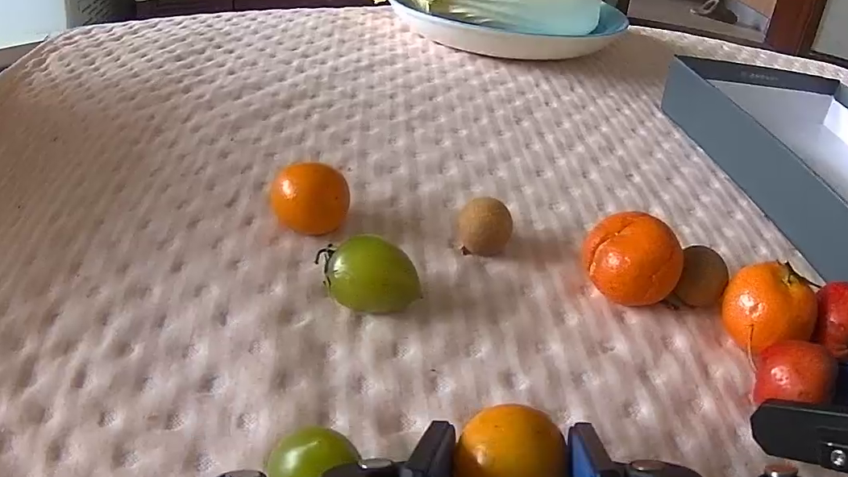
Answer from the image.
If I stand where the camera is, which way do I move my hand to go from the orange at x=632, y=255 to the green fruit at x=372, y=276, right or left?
left
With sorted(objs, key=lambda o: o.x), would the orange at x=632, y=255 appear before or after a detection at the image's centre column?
after
